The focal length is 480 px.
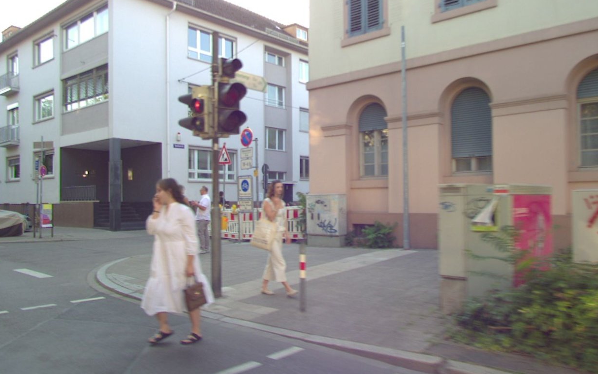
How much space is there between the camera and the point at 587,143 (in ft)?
33.7

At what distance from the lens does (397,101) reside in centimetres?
1227

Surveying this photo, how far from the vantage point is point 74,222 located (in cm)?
2336

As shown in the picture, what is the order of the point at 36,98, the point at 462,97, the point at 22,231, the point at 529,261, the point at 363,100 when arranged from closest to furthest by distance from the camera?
the point at 529,261, the point at 462,97, the point at 363,100, the point at 22,231, the point at 36,98

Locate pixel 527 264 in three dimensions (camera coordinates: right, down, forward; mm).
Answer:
(2126, 696, 4535)

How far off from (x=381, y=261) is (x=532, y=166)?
149 inches

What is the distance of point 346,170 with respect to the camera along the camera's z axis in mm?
13266

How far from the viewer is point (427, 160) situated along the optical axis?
11.7 meters

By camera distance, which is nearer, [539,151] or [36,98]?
[539,151]

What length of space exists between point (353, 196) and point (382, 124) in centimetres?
203

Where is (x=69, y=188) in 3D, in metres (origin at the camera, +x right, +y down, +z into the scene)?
(-11.92, 0.08, 24.90)

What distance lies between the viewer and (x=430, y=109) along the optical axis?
11.7m

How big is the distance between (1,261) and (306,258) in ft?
33.5

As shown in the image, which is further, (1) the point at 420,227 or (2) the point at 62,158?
(2) the point at 62,158

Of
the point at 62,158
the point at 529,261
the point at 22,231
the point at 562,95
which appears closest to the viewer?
the point at 529,261

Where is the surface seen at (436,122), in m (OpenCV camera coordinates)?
(3.26, -1.47, 11.57)

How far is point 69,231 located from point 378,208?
57.1 feet

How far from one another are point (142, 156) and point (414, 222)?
53.9 ft

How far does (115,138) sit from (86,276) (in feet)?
40.1

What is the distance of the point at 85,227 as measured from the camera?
74.7 ft

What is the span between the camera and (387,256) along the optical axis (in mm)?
12013

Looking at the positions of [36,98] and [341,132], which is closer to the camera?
[341,132]

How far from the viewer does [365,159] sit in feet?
44.0
